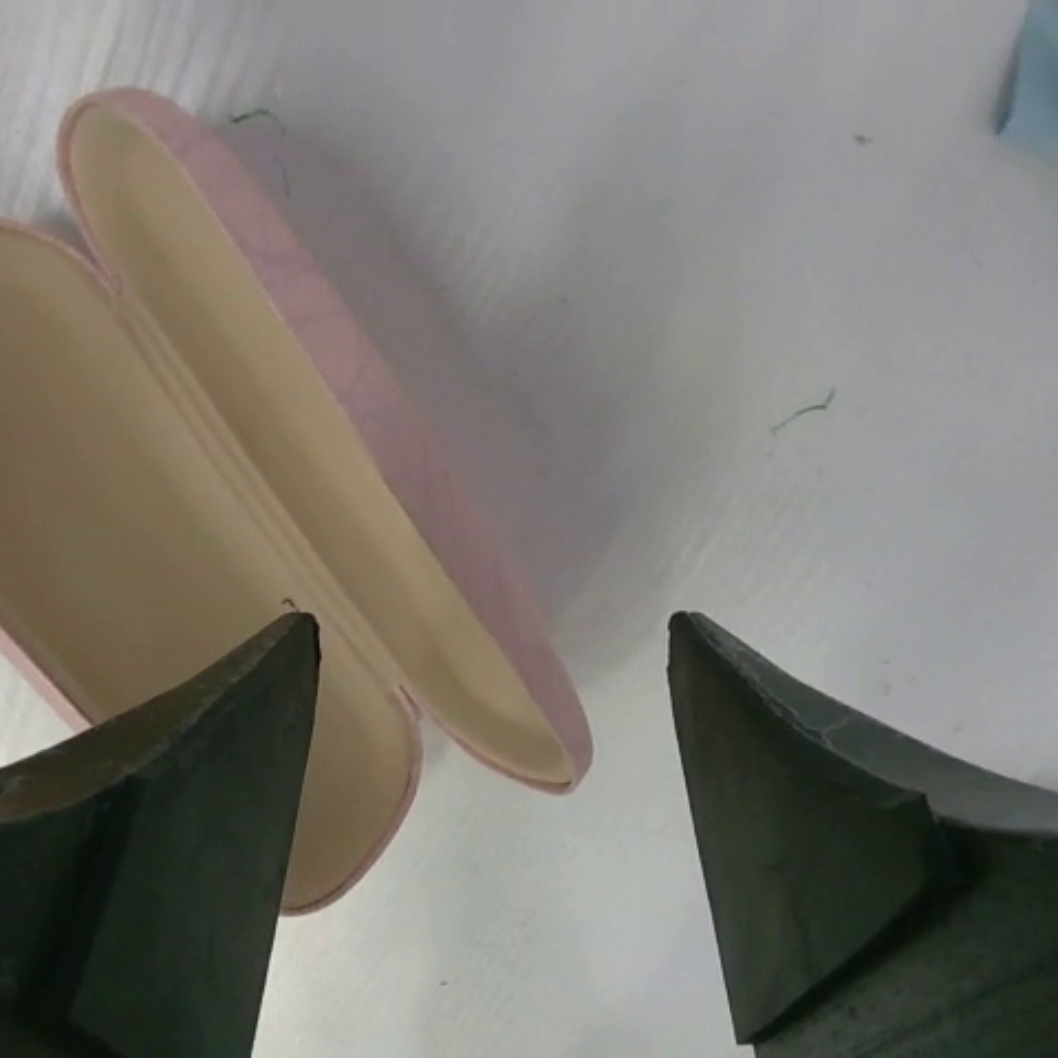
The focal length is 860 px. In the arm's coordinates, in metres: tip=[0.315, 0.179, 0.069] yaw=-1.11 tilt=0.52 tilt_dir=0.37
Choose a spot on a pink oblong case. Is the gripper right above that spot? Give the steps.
Pink oblong case: pixel (472, 596)
Going straight down, the gripper lands at: (492, 611)
Offset right in the picture ≈ -0.004 m
Offset up in the picture ≈ 0.003 m
Picture right, in the arm's axes = (cos(yaw), sin(yaw)) = (cos(-1.11), sin(-1.11)) = (0.445, -0.896)
Picture up, in the arm's axes = (-sin(yaw), cos(yaw)) = (0.896, 0.445)
Move = offset right * picture right + offset up * picture up = -0.004 * (0.445, -0.896) + 0.003 * (0.896, 0.445) = (0.001, 0.005) m
New position = tip + move = (0.315, 0.179) + (0.001, 0.005) = (0.316, 0.184) m
Distance to move = sqrt(0.001^2 + 0.005^2) = 0.005 m
Lined up (within 0.02 m)? 0.005 < 0.02, so yes
